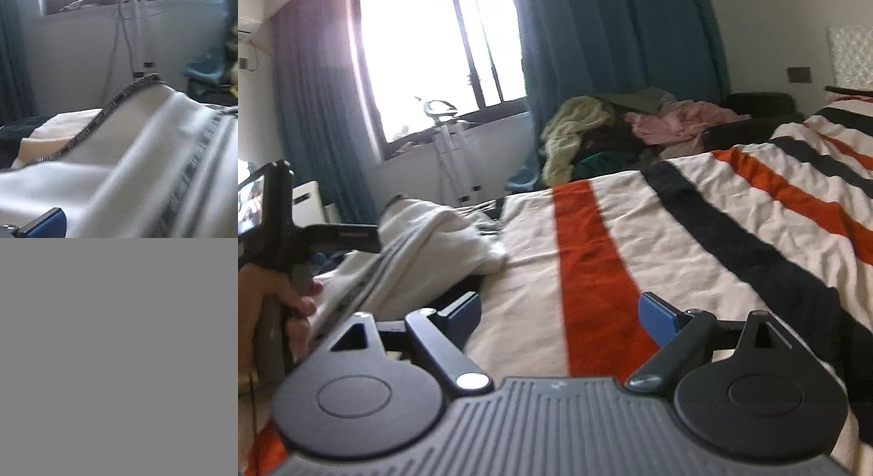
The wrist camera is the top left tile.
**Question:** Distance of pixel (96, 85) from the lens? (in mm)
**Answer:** 1719 millimeters

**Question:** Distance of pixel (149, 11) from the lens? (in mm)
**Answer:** 1545 millimeters

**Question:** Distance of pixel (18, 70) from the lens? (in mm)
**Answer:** 1714 millimeters

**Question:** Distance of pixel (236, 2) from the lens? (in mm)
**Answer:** 1340 millimeters

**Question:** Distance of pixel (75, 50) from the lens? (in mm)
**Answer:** 1678 millimeters

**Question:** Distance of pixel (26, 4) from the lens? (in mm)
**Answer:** 1638 millimeters

